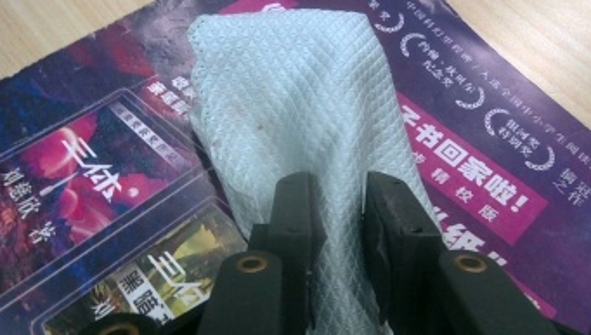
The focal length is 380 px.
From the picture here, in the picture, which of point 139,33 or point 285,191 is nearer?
point 285,191

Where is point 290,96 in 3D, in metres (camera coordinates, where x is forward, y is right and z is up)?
(0.100, -0.001, 0.019)

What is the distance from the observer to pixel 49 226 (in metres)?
0.107

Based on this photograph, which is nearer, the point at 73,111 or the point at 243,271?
the point at 243,271

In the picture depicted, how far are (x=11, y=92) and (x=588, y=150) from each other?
0.203m

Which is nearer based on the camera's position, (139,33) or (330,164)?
(330,164)

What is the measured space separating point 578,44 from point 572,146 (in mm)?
70

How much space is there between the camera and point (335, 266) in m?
0.083

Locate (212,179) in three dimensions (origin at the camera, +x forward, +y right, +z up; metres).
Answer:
(0.116, -0.025, -0.004)

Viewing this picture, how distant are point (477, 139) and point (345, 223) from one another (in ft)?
0.254

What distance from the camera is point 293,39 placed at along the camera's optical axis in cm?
10.3

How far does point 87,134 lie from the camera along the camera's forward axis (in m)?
0.120

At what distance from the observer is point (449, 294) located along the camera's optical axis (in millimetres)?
60

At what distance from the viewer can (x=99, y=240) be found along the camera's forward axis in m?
0.107

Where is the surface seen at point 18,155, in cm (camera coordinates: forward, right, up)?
(11.4, -8.3, 0.4)

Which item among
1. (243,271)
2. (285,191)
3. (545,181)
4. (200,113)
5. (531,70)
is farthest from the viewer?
(531,70)

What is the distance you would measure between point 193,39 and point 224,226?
58mm

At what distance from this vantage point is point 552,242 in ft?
0.403

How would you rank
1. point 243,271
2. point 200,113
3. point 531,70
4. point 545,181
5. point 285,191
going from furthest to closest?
point 531,70
point 545,181
point 200,113
point 285,191
point 243,271

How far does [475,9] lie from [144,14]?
0.485ft

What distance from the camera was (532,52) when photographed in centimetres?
17.2

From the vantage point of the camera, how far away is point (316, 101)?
9.7cm

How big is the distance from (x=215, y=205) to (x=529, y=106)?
125 millimetres
